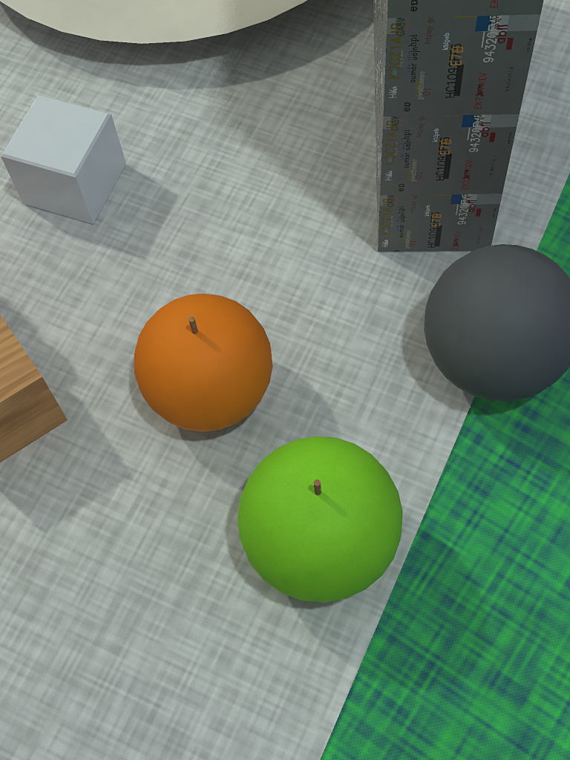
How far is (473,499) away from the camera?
449 millimetres

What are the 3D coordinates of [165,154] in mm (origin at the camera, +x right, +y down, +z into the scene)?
(-61, -116, 540)

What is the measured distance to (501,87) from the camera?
0.402m

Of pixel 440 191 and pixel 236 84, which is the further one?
pixel 236 84

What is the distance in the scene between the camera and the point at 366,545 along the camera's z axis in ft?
1.278

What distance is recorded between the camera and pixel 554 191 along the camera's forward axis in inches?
20.34

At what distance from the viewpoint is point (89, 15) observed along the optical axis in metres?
0.565

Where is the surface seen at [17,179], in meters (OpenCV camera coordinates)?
(-0.130, -0.098, 0.511)

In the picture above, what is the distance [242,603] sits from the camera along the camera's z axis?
1.423ft

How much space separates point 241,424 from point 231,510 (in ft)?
0.132

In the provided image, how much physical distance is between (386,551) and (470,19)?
7.73 inches

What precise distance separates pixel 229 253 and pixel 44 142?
10.2 centimetres

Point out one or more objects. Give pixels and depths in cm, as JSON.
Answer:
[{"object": "block", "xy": [64, 158], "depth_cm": 49.3}]

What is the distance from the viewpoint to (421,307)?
492 millimetres

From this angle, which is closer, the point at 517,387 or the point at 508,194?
the point at 517,387

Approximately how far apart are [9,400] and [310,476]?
0.134 m

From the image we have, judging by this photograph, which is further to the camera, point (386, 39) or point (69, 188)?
point (69, 188)

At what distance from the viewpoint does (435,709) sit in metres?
0.412
